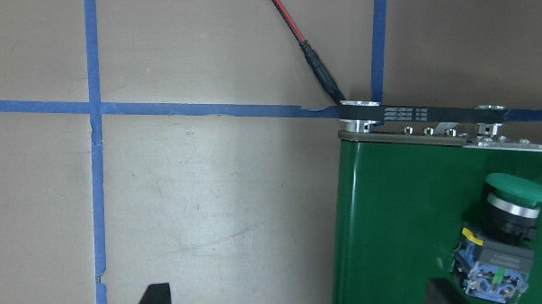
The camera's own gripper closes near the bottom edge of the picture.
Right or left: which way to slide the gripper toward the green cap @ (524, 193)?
Right
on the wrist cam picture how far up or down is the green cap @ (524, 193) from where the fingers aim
0.4 inches up
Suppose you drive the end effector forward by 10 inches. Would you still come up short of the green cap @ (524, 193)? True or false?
False
